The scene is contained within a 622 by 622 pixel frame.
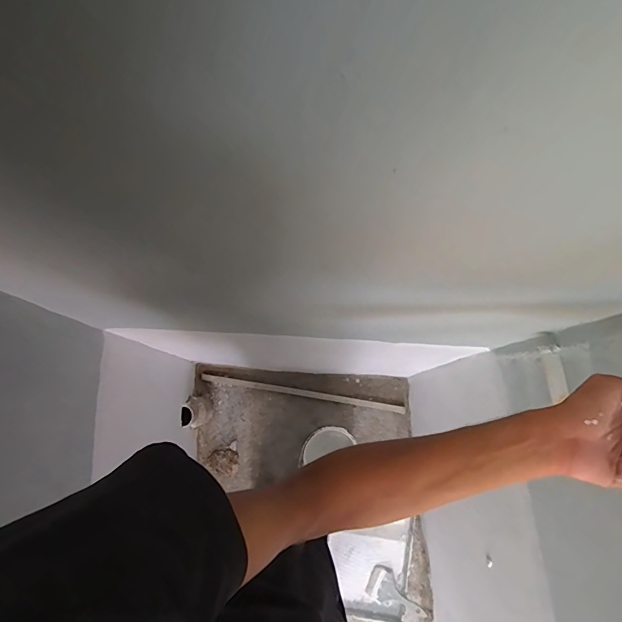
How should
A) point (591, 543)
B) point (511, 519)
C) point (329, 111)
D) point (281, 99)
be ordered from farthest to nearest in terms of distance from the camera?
point (511, 519)
point (591, 543)
point (329, 111)
point (281, 99)

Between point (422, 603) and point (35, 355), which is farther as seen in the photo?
point (422, 603)

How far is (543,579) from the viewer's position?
2.103 feet

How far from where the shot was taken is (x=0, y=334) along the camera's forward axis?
49.1cm

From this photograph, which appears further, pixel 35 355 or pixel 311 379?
pixel 311 379

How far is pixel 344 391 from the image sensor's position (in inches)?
59.59

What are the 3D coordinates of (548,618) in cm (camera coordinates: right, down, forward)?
(38.6, 50.0, 63.6)

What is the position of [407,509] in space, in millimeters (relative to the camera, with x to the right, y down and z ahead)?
(93, 192, 377)

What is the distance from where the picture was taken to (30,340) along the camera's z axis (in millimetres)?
534

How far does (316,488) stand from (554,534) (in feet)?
1.55

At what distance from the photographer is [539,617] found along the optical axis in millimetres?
662

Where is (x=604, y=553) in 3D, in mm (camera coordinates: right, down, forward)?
(377, 312, 503)

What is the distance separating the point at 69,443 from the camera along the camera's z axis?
0.62 m

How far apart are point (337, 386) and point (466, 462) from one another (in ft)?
3.77

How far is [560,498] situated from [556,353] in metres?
0.23

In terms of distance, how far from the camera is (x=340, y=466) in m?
0.37

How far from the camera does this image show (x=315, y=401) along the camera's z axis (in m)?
1.49

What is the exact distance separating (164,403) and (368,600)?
3.188 feet

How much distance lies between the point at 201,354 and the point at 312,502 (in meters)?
1.01

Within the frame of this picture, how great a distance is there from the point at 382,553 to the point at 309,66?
147.6 cm

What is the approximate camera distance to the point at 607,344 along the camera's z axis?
1.534ft

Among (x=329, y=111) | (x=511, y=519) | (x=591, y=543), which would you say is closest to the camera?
(x=329, y=111)

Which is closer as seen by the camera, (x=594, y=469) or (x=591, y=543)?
(x=594, y=469)
